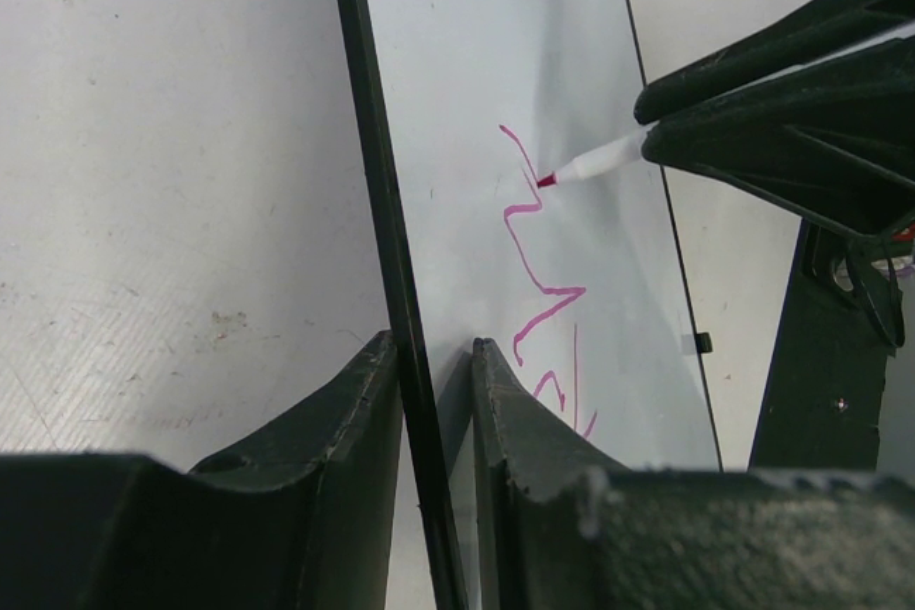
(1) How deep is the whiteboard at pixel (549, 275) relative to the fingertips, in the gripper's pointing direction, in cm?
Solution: Close to 4.8 cm.
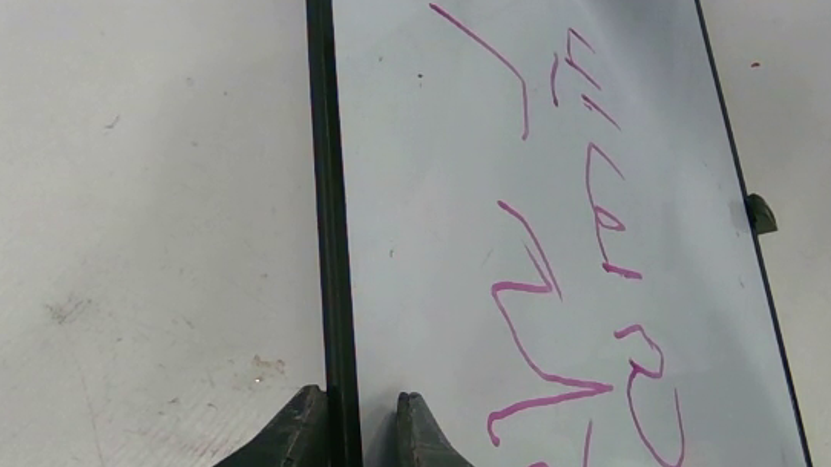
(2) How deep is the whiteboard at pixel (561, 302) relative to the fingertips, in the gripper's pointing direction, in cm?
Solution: Close to 5.7 cm.
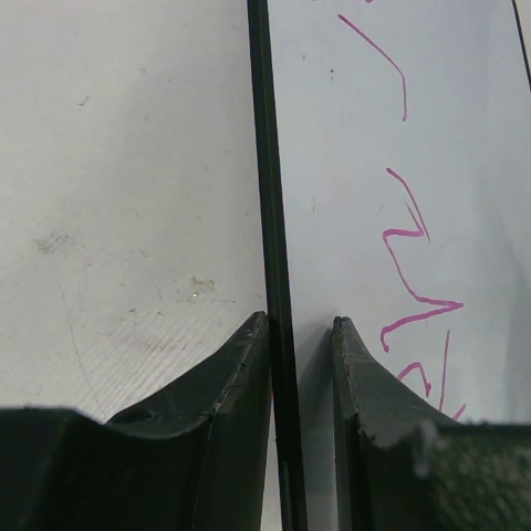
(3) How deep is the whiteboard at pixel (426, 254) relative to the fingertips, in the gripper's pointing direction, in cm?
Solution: Close to 5.1 cm.
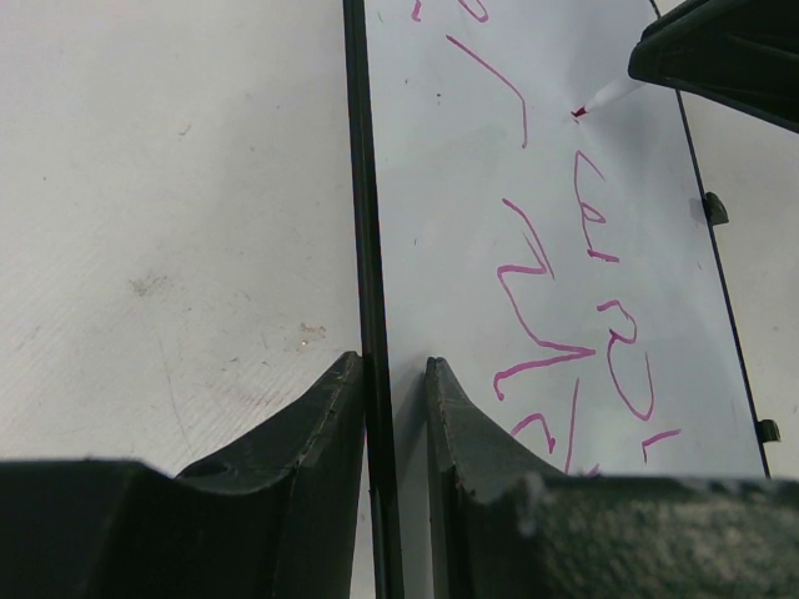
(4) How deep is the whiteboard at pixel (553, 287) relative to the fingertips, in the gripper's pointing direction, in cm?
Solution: Close to 5.3 cm.
